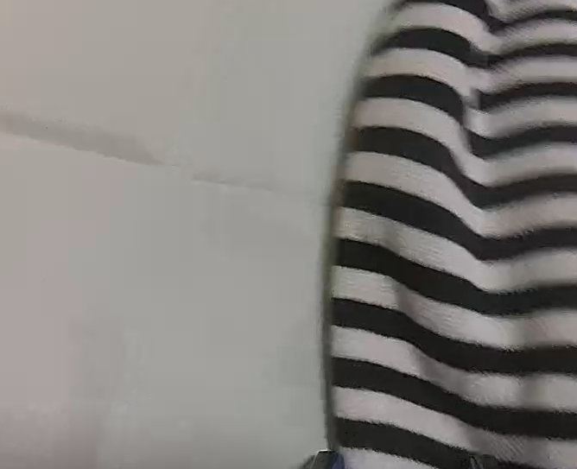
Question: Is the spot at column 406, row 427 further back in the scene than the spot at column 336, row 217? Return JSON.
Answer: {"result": false}

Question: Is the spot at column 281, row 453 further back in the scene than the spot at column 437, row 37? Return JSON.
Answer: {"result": false}

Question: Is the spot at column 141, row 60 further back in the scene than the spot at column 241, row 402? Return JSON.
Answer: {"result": true}

